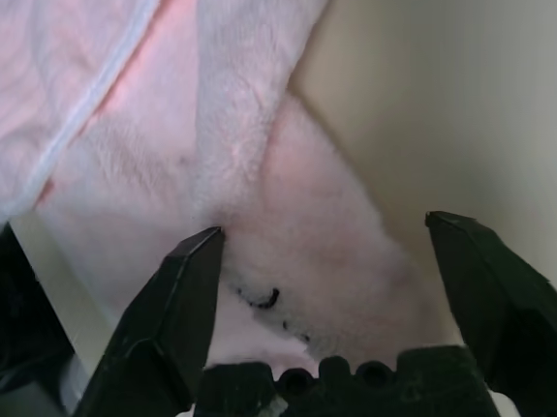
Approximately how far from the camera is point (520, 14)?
123 mm

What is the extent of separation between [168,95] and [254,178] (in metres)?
0.066

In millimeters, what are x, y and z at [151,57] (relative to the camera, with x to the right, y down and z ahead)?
(-60, -71, 177)

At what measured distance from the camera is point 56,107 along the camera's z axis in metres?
0.199

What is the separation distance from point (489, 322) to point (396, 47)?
0.326 feet

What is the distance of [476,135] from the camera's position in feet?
0.420

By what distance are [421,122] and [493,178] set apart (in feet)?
0.100

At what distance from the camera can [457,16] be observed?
13.0 centimetres

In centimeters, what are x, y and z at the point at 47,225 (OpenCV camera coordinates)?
(-12.8, 1.0, 21.0)

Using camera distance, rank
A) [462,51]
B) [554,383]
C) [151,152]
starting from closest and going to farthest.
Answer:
1. [554,383]
2. [462,51]
3. [151,152]

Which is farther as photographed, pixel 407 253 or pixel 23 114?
pixel 23 114

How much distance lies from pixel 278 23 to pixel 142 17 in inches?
2.99

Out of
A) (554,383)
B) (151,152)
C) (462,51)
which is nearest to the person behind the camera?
(554,383)

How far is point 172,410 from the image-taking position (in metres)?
0.082

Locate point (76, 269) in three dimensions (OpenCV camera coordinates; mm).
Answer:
(-108, 33, 202)

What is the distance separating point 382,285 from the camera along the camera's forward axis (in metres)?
0.133

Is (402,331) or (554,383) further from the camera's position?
(402,331)

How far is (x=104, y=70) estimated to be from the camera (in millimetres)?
185

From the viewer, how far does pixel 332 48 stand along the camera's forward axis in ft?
0.479

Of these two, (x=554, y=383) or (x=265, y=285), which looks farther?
(x=265, y=285)

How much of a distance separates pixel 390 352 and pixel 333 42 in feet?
0.382

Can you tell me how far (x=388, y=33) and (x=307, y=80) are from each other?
34mm

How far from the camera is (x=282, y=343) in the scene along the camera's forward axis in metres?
0.146
